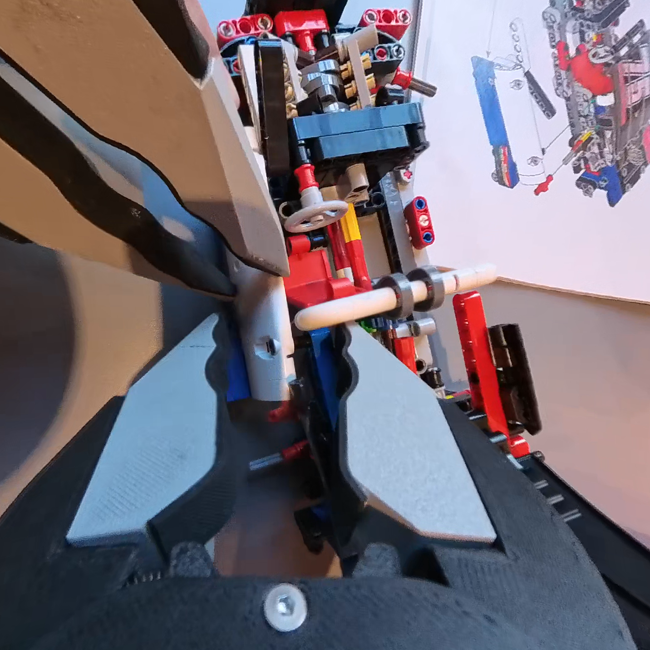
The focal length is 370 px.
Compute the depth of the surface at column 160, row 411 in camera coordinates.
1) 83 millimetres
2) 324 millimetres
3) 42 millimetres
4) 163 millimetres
1)
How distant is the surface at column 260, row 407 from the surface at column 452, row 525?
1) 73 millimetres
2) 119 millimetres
2)
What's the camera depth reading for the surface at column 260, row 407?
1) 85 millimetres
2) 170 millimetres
2)
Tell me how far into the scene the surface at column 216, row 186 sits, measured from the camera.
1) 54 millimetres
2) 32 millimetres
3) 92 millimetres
3)
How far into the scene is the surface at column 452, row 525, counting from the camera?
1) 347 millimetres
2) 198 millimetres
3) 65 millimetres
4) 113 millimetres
3)
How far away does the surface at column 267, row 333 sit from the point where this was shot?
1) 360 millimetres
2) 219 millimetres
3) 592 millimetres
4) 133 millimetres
4)
